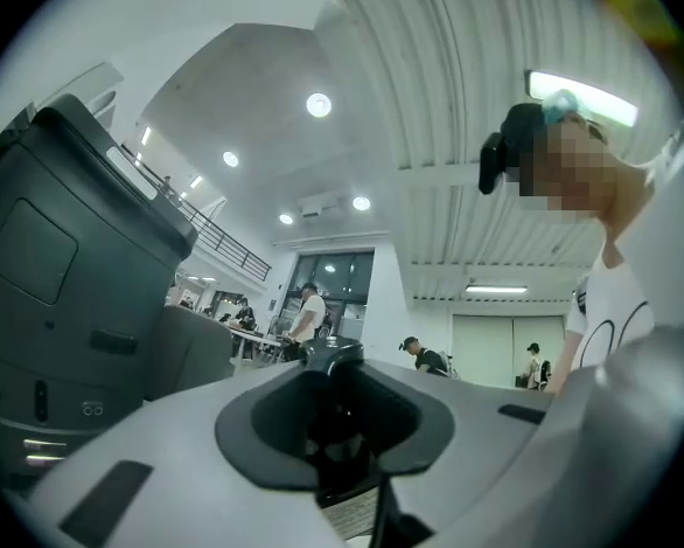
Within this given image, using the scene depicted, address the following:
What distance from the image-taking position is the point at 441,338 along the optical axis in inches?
154.14

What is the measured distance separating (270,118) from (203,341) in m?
4.535

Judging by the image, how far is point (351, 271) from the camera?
6.096m

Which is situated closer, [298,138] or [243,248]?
[298,138]

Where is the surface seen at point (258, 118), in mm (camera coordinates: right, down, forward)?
(-1809, -3516, 2907)

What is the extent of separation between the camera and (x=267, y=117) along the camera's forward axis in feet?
9.485

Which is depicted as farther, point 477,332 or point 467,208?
point 477,332

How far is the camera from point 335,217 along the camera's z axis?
5.483 m

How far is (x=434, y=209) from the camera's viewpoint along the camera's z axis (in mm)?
1952

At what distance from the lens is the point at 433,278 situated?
338.8 centimetres

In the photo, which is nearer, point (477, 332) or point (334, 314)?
point (477, 332)

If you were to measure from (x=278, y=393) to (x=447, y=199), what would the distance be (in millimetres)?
2287

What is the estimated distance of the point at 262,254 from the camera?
638.2 cm

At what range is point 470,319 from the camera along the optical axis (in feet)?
12.976

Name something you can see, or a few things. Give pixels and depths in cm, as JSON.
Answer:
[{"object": "dark dispenser", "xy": [333, 410], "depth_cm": 8.4}]

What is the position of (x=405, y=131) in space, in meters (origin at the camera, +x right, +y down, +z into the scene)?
(0.569, -1.232, 1.241)

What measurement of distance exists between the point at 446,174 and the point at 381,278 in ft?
12.884

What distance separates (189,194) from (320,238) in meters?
4.517
